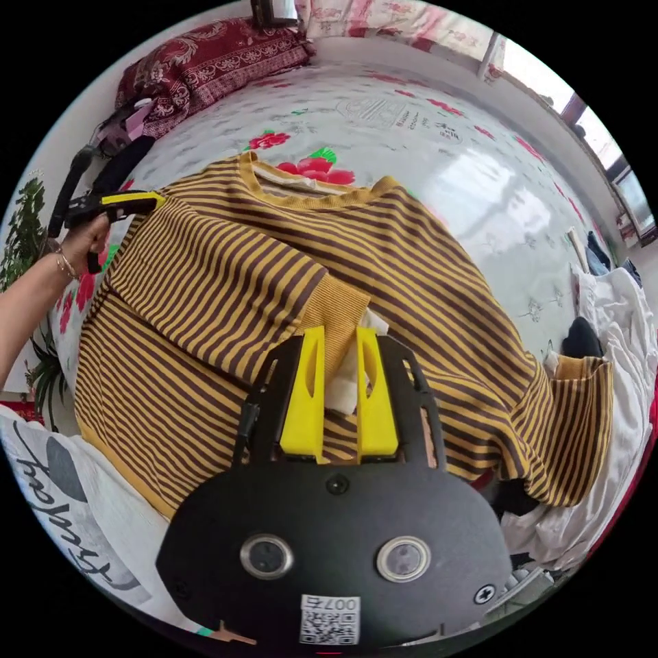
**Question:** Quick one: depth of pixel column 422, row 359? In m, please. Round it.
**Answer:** 0.16 m

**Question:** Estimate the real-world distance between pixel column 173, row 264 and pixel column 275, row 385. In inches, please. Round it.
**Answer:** 8 in

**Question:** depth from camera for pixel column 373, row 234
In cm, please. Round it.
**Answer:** 18 cm

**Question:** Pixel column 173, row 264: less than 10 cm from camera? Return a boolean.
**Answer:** false

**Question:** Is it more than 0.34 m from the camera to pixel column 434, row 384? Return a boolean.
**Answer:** false

